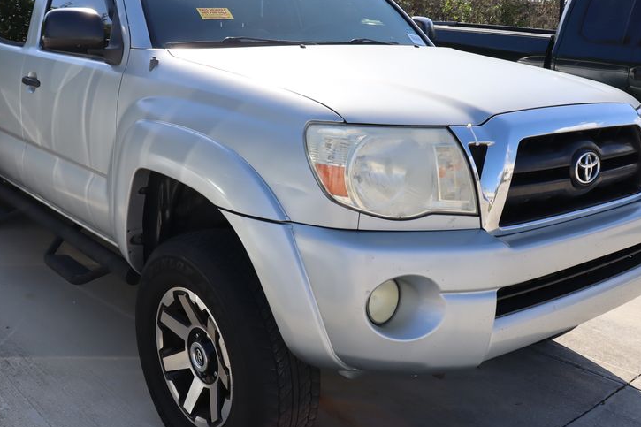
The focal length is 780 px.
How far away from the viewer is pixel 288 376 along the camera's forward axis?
2343 mm

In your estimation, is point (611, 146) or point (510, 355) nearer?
point (611, 146)

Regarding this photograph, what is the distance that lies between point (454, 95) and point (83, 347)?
2113 millimetres

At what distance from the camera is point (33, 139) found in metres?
3.75

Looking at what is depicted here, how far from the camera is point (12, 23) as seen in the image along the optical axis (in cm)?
415

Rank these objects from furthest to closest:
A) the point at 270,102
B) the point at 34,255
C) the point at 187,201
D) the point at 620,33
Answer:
the point at 620,33 → the point at 34,255 → the point at 187,201 → the point at 270,102

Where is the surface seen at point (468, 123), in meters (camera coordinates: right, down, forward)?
(0.43, -0.27, 2.30)

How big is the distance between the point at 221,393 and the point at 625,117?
5.59 ft

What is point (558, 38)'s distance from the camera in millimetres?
6716

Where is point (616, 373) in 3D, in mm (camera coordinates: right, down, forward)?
(1307, 706, 3512)

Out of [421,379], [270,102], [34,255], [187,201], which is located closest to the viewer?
[270,102]

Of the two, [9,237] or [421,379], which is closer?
[421,379]

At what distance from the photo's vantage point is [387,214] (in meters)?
2.22

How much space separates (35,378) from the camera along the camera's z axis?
3252 mm

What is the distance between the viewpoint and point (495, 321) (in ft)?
7.51

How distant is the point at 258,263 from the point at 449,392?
140 cm

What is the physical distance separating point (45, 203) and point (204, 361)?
1.73m

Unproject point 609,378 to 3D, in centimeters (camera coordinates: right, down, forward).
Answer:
(126, 72, 346)

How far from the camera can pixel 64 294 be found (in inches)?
164

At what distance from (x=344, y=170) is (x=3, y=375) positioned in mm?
1941

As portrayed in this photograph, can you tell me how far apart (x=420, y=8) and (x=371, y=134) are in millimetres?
12381

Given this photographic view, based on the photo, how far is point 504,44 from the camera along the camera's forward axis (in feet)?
23.2

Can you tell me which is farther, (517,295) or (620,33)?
(620,33)
